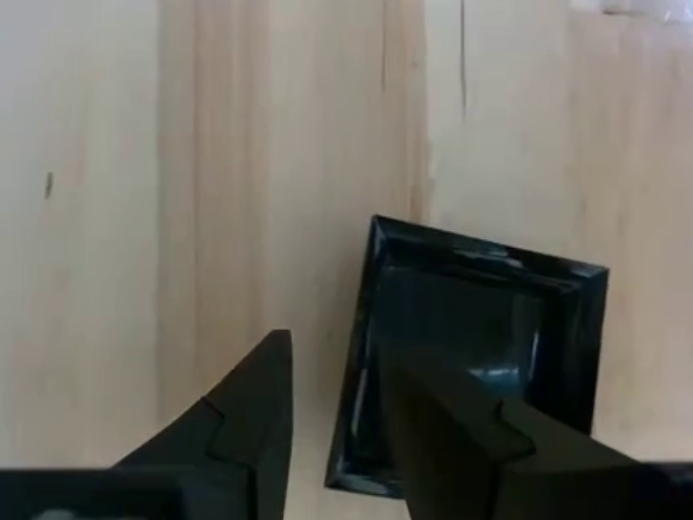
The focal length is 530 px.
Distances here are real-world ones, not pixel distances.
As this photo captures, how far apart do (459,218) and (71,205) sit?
99mm

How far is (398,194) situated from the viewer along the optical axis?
143 millimetres

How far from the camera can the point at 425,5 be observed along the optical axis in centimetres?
15.2

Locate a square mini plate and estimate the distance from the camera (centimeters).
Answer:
[495, 319], 13.5 centimeters

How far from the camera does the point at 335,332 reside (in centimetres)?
13.4

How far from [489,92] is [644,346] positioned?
8.2cm

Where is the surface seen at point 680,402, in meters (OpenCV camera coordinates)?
(0.091, 0.039, 0.153)

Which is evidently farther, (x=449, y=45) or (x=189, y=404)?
(x=449, y=45)

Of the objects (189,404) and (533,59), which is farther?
(533,59)

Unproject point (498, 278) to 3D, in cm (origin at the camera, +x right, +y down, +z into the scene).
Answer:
(3.6, 0.4, 13.3)

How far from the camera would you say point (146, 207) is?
0.417 feet

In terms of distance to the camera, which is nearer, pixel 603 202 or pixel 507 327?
pixel 507 327

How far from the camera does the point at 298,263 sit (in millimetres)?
134

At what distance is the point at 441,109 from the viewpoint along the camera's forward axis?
0.149m

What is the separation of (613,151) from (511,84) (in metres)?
0.035

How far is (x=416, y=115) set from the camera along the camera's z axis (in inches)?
5.79

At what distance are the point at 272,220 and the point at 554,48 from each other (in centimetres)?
9.7

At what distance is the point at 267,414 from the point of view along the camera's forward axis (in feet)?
0.226
